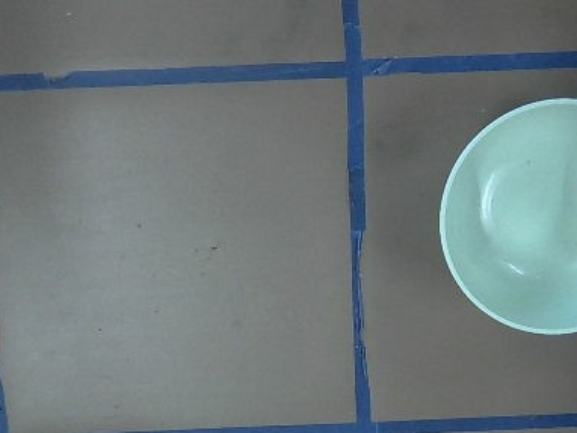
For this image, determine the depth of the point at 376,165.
17.3 in

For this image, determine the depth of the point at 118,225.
18.2 in

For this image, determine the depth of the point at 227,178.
17.7 in

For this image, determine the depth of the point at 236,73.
17.2 in

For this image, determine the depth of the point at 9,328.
18.9 in

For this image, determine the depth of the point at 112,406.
19.1 in

